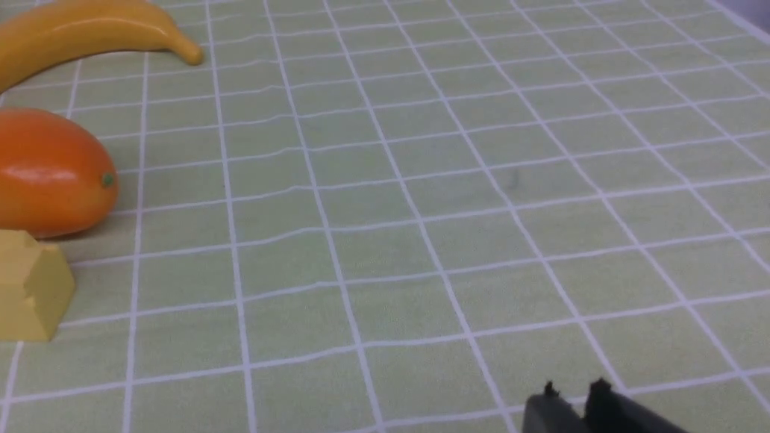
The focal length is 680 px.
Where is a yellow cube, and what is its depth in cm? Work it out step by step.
Location: (12, 284)
Opposite edges: (8, 339), (12, 230)
Size in the image = sqrt((12 - 8)^2 + (339 - 230)^2) = 109 px
True size: about 4.8 cm
Distance = focal length * true size / size in the image = 680 * 4.8 / 109 = 29.9 cm
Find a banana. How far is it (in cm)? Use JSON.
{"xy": [65, 30], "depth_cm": 47.6}
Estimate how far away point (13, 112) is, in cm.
33.6
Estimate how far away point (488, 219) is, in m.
0.34
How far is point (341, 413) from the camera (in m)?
0.26
